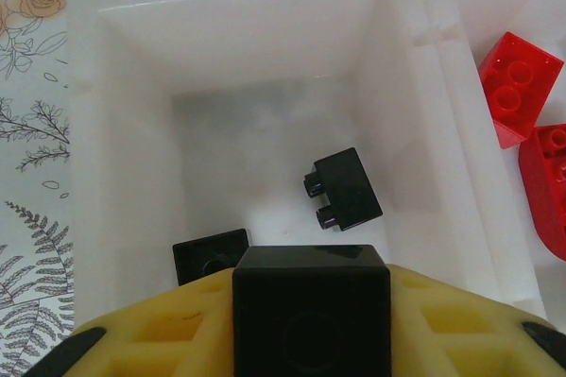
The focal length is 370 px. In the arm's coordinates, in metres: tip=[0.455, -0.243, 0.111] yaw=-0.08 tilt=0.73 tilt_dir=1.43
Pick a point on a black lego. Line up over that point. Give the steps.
Black lego: pixel (312, 320)
Spot straight below the gripper: (312, 285)
Gap right in the image: about -0.002 m
Gap up in the image: about -0.005 m
Image right, in the arm's axes = (cos(yaw), sin(yaw)) = (cos(-0.08), sin(-0.08)) = (0.997, -0.080)
Image up, in the arm's axes = (-sin(yaw), cos(yaw)) = (0.080, 0.997)
Move = gap right * image right + gap up * image up = -0.002 * (0.997, -0.080) + (-0.005) * (0.080, 0.997) = (-0.002, -0.005) m
Target = tip + move = (0.455, -0.243) + (-0.002, -0.005) = (0.453, -0.248) m
Length of the move = sqrt((-0.002)^2 + (-0.005)^2) = 0.005 m
Lined up before moving (within 0.02 m)? 0.005 < 0.02, so yes
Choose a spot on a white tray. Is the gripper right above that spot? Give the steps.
White tray: pixel (425, 27)
Spot straight below the gripper: (312, 285)
Gap right in the image: about 0.040 m
Gap up in the image: about 0.081 m
Image right, in the arm's axes = (cos(yaw), sin(yaw)) = (cos(-0.08), sin(-0.08)) = (0.997, -0.080)
Image up, in the arm's axes = (-sin(yaw), cos(yaw)) = (0.080, 0.997)
Move = gap right * image right + gap up * image up = 0.040 * (0.997, -0.080) + 0.081 * (0.080, 0.997) = (0.046, 0.078) m
Target = tip + move = (0.455, -0.243) + (0.046, 0.078) = (0.501, -0.165) m
Length of the move = sqrt(0.046^2 + 0.078^2) = 0.091 m
Lined up (within 0.02 m)? 0.091 >= 0.02, so no
